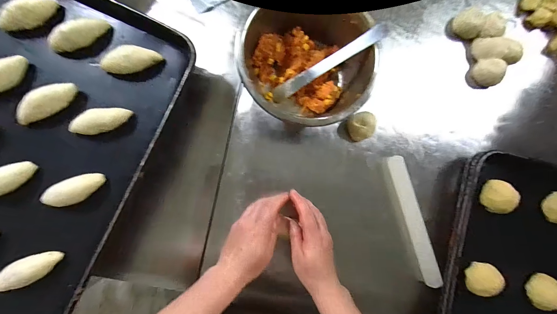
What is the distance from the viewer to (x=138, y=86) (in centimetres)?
38.6

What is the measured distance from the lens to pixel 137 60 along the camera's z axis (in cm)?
36.3

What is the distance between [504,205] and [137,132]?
609 millimetres

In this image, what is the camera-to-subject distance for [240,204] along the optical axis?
1.350 feet

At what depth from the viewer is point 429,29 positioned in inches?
17.41

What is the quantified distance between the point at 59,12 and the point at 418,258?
0.71 m

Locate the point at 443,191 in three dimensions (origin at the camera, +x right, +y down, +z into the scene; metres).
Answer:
(0.318, 0.066, 0.467)

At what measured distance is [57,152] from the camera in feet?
1.21

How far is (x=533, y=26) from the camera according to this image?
433 millimetres

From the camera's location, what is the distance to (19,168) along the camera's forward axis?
34.0 centimetres

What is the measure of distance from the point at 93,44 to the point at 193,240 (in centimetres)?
34.6

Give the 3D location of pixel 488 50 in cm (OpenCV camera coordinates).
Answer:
(35.8, -18.1, 41.5)

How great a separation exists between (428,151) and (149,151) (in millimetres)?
458

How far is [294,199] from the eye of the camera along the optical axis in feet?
1.22

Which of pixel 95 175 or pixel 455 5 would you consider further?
pixel 455 5

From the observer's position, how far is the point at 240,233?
0.35m

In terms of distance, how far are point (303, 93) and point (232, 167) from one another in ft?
0.57

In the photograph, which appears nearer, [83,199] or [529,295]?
[83,199]

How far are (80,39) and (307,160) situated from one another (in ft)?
1.30

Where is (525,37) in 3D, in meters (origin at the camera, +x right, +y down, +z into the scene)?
(0.454, -0.218, 0.446)

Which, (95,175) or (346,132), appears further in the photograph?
(346,132)
